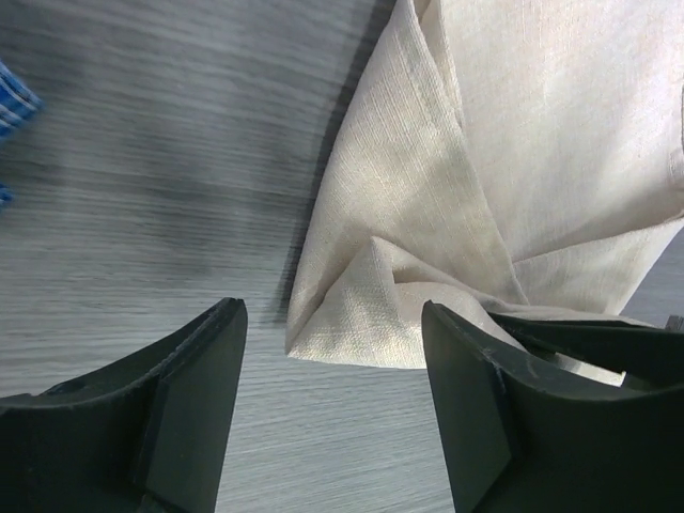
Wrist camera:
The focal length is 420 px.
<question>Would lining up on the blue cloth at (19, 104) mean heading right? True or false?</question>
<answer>false</answer>
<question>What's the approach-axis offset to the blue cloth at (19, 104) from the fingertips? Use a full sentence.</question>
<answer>Measured along the approach axis, the fingertips are short of the blue cloth at (19, 104) by 13 millimetres.</answer>
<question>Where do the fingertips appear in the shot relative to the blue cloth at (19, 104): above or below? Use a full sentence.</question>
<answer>The fingertips appear below the blue cloth at (19, 104) in the shot.</answer>
